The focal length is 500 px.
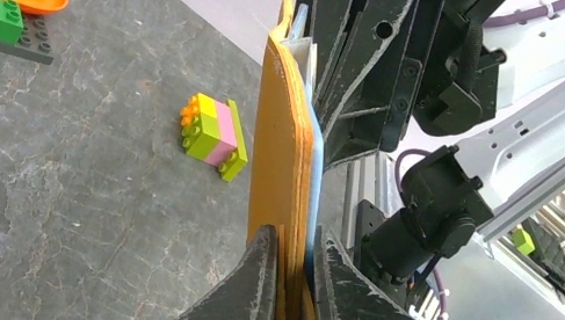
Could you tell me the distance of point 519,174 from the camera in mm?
468

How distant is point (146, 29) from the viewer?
1.988ft

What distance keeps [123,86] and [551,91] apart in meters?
0.41

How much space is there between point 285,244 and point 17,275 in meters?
0.24

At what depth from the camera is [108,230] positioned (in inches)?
14.16

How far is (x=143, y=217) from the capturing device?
15.36 inches

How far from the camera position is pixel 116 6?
0.60 meters

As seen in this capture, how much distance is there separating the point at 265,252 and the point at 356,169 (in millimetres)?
615

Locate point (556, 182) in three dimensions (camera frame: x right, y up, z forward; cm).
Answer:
(38.4, -3.2, 68.3)

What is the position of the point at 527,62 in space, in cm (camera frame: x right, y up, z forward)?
(18.2, 7.3, 36.4)

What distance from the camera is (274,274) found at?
0.10 m

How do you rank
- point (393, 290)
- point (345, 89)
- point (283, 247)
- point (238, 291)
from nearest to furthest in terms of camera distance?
1. point (238, 291)
2. point (283, 247)
3. point (345, 89)
4. point (393, 290)

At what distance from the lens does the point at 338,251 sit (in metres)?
0.12

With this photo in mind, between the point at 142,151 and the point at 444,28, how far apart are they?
26.8 centimetres

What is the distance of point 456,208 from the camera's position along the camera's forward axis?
0.48 meters

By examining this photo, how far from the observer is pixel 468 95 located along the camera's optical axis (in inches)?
13.82

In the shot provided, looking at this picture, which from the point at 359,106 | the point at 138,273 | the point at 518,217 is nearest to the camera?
the point at 359,106

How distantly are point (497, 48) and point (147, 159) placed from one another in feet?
0.97

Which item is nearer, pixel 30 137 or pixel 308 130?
pixel 308 130

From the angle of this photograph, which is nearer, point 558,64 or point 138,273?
point 138,273

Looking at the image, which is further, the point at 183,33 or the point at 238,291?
the point at 183,33

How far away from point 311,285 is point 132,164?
1.165 ft

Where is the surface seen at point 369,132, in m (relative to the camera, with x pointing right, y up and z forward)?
(0.045, 0.014, 0.260)
